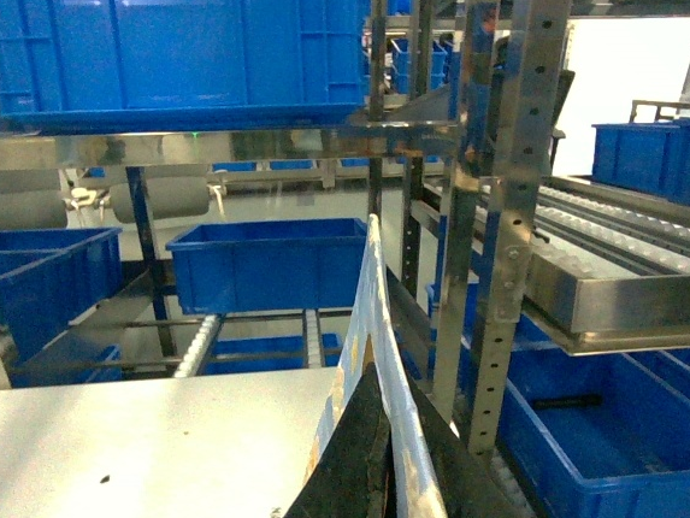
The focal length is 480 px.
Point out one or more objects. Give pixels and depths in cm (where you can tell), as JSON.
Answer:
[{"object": "bag", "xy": [369, 282]}, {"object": "perforated steel post", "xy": [505, 207], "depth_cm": 66.1}, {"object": "blue bin", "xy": [620, 448]}]

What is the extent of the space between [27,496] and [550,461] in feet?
2.665

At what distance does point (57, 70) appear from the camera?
51.1 cm

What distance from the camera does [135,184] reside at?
4.054 feet

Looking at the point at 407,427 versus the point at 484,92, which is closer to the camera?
the point at 407,427

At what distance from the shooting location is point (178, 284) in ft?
3.548

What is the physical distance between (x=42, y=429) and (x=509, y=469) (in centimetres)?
90.6

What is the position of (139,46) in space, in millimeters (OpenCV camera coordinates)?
(-222, -229, 519)

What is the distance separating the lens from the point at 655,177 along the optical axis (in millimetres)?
1153

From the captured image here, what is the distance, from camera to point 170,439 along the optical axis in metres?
0.580

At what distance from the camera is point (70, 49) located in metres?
0.512

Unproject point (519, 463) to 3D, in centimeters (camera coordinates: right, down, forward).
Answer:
(37.1, 43.4, 101.6)

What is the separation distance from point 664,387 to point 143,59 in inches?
45.30

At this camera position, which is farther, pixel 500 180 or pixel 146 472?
pixel 500 180

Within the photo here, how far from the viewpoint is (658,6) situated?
1235 millimetres

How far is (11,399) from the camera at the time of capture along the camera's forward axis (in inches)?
25.42

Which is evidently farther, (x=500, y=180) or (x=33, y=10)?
(x=500, y=180)

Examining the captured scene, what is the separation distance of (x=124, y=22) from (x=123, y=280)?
97.0cm
